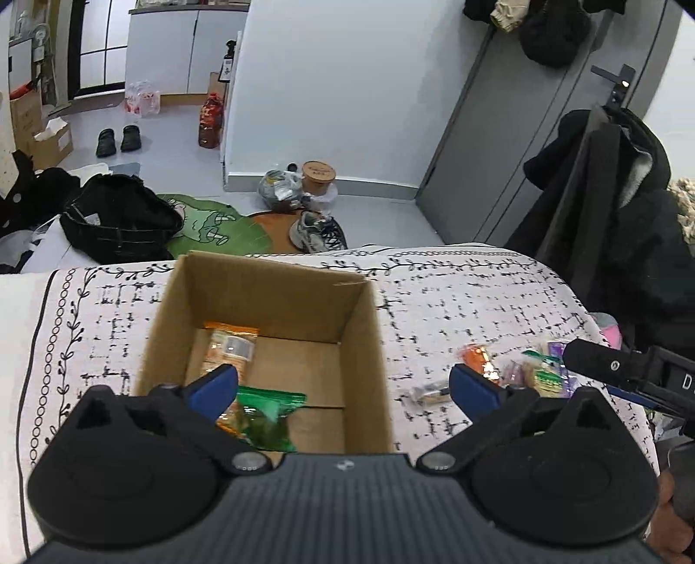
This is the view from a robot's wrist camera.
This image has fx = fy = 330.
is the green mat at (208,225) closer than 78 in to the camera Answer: yes
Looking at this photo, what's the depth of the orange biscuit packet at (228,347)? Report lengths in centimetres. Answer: 26.5
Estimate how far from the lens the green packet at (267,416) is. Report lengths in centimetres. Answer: 22.3
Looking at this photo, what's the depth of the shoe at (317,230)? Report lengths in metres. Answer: 1.033
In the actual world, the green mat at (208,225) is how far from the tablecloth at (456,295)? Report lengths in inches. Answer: 37.5
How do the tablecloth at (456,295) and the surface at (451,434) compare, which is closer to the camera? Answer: surface at (451,434)
